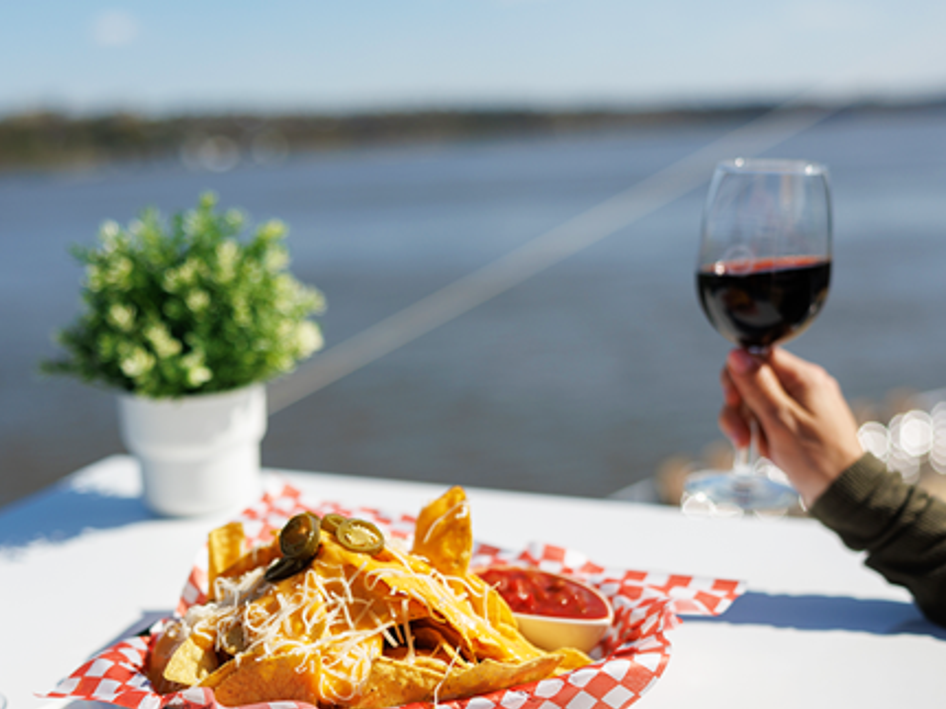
Q: From the camera, how far is the white flower pot @ (196,448)?
[A] 1638 millimeters [B] 992 millimeters [C] 601 millimeters
A: B
Q: What's the range from the camera to the spot at pixel (771,242)?
[A] 452 millimeters [B] 844 millimeters
A: B
Q: Depth to the spot at pixel (865,666), please.
[A] 1248 millimeters [B] 421 millimeters [C] 725 millimeters [D] 2147 millimeters
A: C
Q: So how far away from us is the spot at pixel (178,268) in this picture?
[A] 2687 millimeters [B] 992 millimeters [C] 1633 millimeters [D] 4421 millimeters
A: B
Q: What's the camera's distance to the spot at pixel (756,299)?
[A] 284 millimeters [B] 494 millimeters [C] 859 millimeters
A: C
